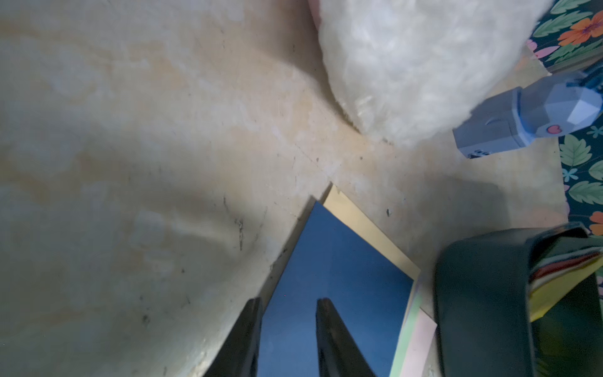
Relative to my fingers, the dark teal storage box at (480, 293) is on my right.
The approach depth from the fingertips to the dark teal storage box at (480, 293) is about 2.0 in.
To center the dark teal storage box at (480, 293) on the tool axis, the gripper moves 5.9 in right and 2.2 in down.
